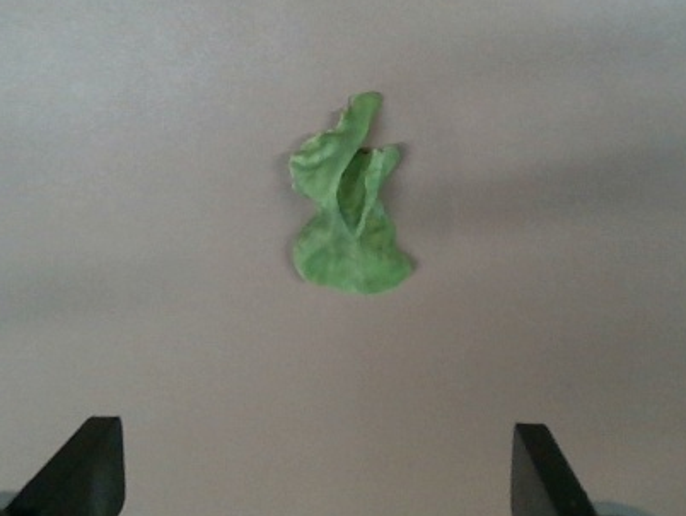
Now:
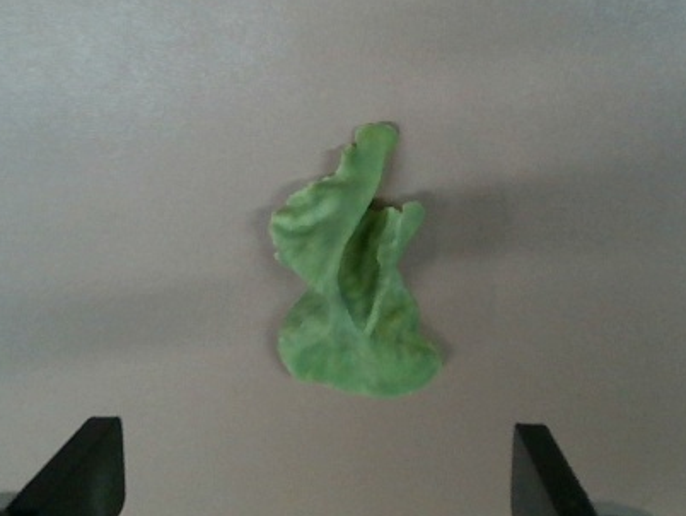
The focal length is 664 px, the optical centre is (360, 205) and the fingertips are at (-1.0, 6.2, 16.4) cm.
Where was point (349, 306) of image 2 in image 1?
[344, 217]
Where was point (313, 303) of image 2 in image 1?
[318, 220]
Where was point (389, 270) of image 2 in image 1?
[373, 193]
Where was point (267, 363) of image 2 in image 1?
[283, 270]
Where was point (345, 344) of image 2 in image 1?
[341, 251]
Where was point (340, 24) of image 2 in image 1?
[342, 23]
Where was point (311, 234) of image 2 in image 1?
[318, 168]
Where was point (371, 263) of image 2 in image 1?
[360, 188]
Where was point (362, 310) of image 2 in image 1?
[353, 220]
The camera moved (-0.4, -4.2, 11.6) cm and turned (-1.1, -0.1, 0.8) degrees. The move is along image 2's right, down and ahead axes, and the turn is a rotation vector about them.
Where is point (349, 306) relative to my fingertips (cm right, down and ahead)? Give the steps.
In image 1: (344, 217)
Lens distortion: small
Corrected for the turn = (344, 217) rotated by (1.1, 0.1, -0.8) degrees = (345, 204)
Disparity in y = 204 - 306 = -102 px
Pixels from centre = 204 - 205 = -1 px
Depth = (focal length × move down - pixels from centre × move ahead) / disparity = (664 × (-4.2) - (-1) × 11.6) / (-102) = (-2788.8 - (-11.6)) / (-102) = -2777.2 / (-102) = 27.2 cm
Right of the camera = (x - centre x) × depth / focal length = (349 - 360) × 27.2 / 664 = -0.5 cm
Down from the camera = (y - centre y) × depth / focal length = (306 - 205) × 27.2 / 664 = 4.1 cm
Offset = (right, down, depth) - fingertips = (-0.5, 4.1, 27.2) - (-1.0, 6.2, 16.4) = (0.5, -2.1, 10.8) cm
Between the fingers? no
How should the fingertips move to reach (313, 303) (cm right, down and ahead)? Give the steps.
In image 1: (318, 220)
Lens distortion: small
Corrected for the turn = (318, 220) rotated by (1.1, 0.1, -0.8) degrees = (319, 208)
Disparity in y = 208 - 303 = -95 px
Pixels from centre = 208 - 205 = 3 px
Depth = (focal length × move down - pixels from centre × move ahead) / disparity = (664 × (-4.2) - 3 × 11.6) / (-95) = (-2788.8 - 34.8) / (-95) = -2823.6 / (-95) = 29.7 cm
Right of the camera = (x - centre x) × depth / focal length = (313 - 360) × 29.7 / 664 = -2.1 cm
Down from the camera = (y - centre y) × depth / focal length = (303 - 205) × 29.7 / 664 = 4.4 cm
Offset = (right, down, depth) - fingertips = (-2.1, 4.4, 29.7) - (-1.0, 6.2, 16.4) = (-1.1, -1.8, 13.3) cm
Between the fingers? no
